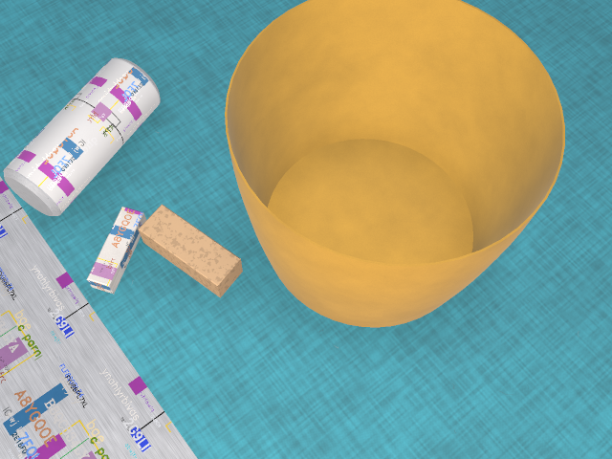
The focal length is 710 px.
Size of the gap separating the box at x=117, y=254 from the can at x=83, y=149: 3 centimeters
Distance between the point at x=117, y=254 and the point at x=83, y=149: 9 centimeters
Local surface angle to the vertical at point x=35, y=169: 78°
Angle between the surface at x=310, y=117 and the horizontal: 81°
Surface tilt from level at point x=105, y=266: 0°
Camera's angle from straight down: 27°
